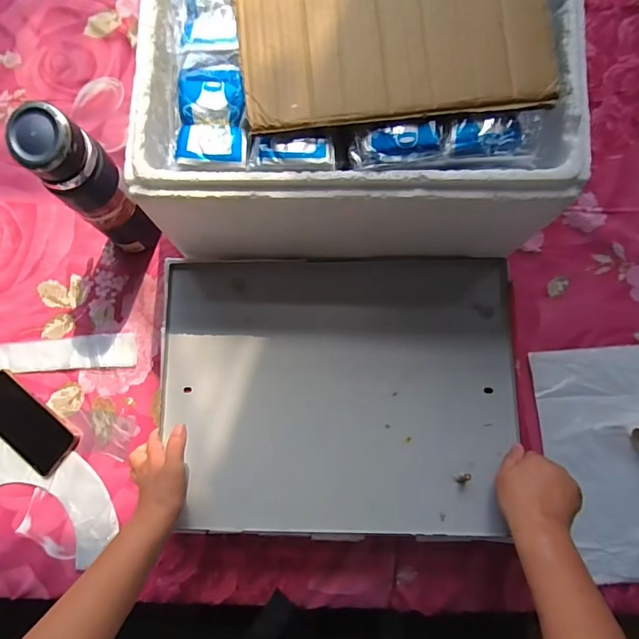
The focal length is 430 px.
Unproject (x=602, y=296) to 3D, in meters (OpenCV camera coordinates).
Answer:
(0.391, -0.027, 0.632)

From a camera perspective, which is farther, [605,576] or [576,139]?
[605,576]

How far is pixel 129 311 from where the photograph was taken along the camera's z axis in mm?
637

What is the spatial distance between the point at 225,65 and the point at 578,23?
325 millimetres

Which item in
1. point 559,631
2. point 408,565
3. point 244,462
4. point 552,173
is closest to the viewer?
point 559,631

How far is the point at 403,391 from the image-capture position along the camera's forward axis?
0.529m

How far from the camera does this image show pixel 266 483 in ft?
1.636

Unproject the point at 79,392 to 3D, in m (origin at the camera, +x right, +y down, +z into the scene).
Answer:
(-0.357, 0.109, 0.610)

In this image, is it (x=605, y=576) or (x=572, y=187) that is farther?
(x=605, y=576)

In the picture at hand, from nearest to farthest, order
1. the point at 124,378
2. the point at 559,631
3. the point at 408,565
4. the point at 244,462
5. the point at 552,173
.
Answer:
1. the point at 559,631
2. the point at 552,173
3. the point at 244,462
4. the point at 408,565
5. the point at 124,378

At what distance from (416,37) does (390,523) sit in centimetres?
49.0

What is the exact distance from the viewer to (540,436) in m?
0.593

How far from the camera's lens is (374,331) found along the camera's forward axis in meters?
0.541

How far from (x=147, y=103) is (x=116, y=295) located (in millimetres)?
304

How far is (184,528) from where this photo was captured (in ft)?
1.573

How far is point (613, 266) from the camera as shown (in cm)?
63.6

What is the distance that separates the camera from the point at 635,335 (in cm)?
62.2

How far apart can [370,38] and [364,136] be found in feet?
0.277

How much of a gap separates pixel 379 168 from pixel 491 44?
137mm

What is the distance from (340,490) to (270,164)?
362 mm

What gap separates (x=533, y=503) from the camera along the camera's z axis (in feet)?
1.414

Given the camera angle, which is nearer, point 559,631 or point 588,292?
point 559,631

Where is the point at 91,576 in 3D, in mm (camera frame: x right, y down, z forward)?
(-197, 222, 341)
